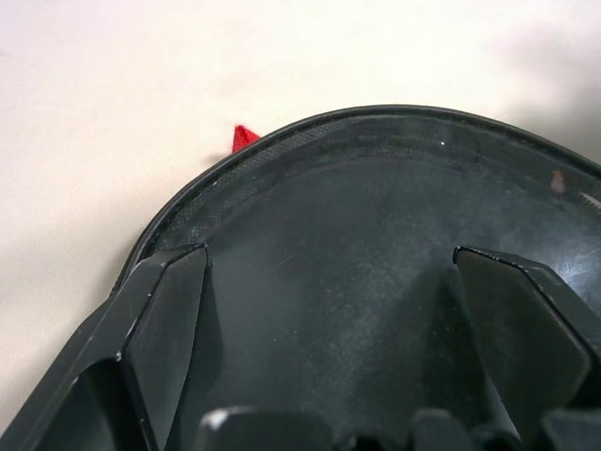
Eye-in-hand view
<question>What is the true 3D distance from the point at (234, 401) to the point at (437, 290)? Round it.</question>
<answer>6 centimeters</answer>
<question>Checking: how far is the point at (264, 65) from the point at (568, 293)? Round it.</question>
<answer>17 centimeters</answer>
<question>Is the point at (568, 293) nearer to the camera than the point at (409, 175), or the other way round?</question>
<answer>the point at (568, 293)</answer>
<question>Quick one: depth of the point at (234, 401)? Round it.</question>
<answer>9 centimeters</answer>
<question>I'd like the distance from the camera to the point at (264, 65). Round it.</question>
<answer>19 centimeters</answer>
<question>Estimate depth: the point at (311, 243). Round it.</question>
<answer>11 centimeters</answer>
<question>Work out how far the point at (326, 320) is from the point at (409, 175). Round it.</question>
<answer>6 centimeters</answer>
<question>How far does the camera sit from the point at (326, 320)? Round it.</question>
<answer>10 centimeters</answer>
